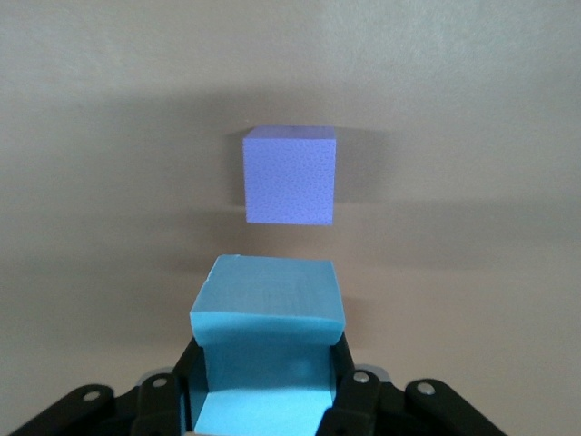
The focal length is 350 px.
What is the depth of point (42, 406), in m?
0.446
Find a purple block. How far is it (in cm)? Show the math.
Pixel: (289, 174)
Edges: (243, 175), (335, 175)
Size in the image = 335 - 243 = 92 px
Physical size ≈ 6.2 cm
Depth = focal length · physical size / size in the image = 350 · 6.2 / 92 = 23.6 cm
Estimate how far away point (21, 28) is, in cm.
27.2
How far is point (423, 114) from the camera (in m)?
0.273
